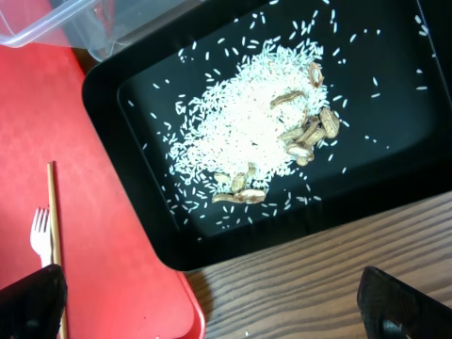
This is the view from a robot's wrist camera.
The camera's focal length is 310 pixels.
The distance separating the black tray @ (443, 126) from the fingertips is 23.4 cm.
From the fingertips, the distance to the red serving tray @ (2, 121) comes to 32.2 cm.
